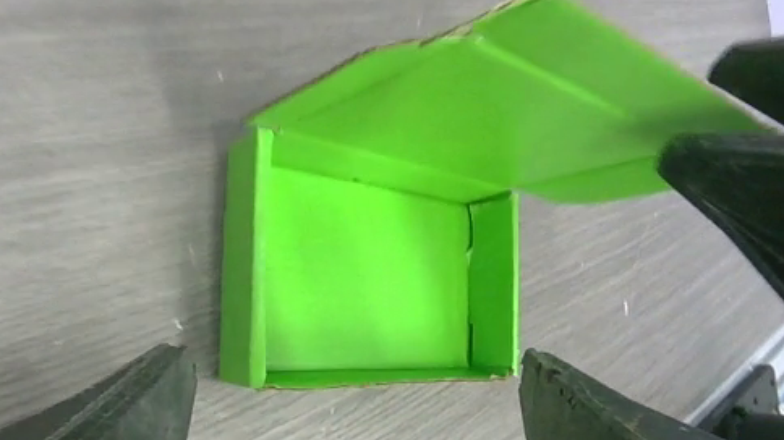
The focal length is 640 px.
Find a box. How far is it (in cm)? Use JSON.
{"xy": [378, 178], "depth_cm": 24.5}
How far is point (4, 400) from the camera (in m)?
0.17
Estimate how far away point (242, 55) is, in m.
0.22
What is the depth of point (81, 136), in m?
0.18
